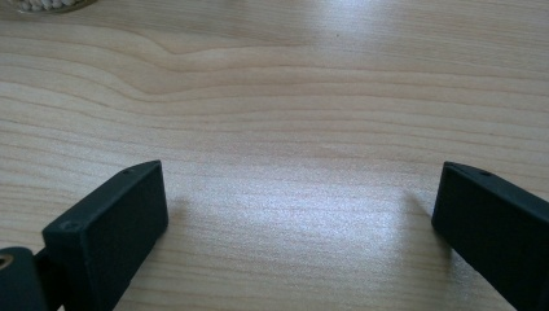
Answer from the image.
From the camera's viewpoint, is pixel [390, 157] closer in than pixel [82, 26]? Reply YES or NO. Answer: YES
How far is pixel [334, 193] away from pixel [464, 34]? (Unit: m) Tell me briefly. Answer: About 0.112 m.
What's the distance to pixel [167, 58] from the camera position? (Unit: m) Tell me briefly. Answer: 0.134 m, roughly.
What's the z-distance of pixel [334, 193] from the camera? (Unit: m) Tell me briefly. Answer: Looks like 0.104 m.
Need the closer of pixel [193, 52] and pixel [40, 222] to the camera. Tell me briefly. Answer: pixel [40, 222]
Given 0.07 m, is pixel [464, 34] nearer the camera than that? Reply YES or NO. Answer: NO
